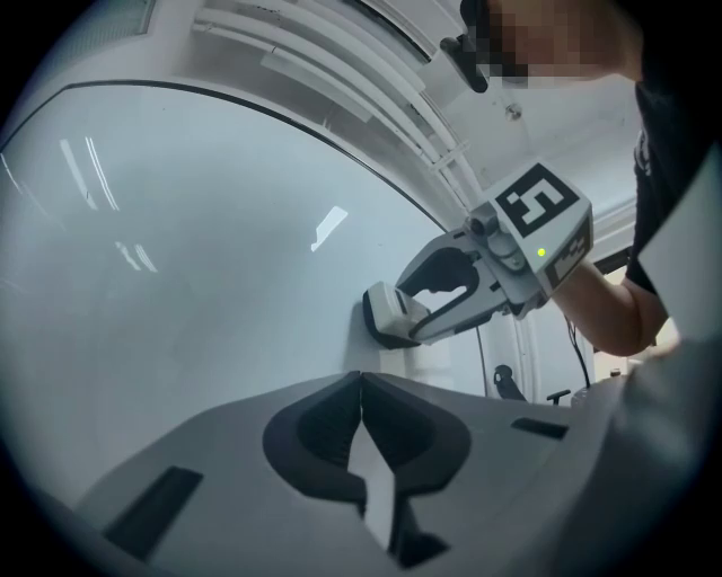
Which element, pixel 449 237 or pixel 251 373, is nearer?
pixel 251 373

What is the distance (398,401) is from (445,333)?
0.328 ft

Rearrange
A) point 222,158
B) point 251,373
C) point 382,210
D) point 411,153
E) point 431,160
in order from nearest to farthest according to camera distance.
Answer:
point 251,373
point 222,158
point 382,210
point 431,160
point 411,153

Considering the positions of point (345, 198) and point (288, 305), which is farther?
point (345, 198)

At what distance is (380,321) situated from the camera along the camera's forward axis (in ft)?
0.513

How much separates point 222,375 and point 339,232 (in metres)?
0.199

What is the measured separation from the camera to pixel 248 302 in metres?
0.126

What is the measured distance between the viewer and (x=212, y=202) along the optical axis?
0.406 ft

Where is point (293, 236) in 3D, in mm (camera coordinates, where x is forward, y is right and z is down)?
(174, -74, -57)

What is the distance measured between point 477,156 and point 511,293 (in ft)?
8.863

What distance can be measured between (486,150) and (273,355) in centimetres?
287.5

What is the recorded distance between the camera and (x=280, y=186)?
7.12 inches

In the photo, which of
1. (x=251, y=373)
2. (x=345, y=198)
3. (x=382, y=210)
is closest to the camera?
(x=251, y=373)

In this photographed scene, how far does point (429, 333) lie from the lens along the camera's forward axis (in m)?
0.155

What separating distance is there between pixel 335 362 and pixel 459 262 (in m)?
0.171

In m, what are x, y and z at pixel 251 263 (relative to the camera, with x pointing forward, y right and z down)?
(0.137, -0.099, -0.023)

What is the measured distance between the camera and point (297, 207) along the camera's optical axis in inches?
7.41

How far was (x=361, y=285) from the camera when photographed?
216mm

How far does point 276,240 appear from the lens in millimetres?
160

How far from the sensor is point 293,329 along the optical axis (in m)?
0.144

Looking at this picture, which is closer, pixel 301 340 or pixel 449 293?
pixel 301 340

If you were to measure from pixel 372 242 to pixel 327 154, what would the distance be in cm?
19.5

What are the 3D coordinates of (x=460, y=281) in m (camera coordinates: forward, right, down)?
(0.198, 0.125, -0.009)
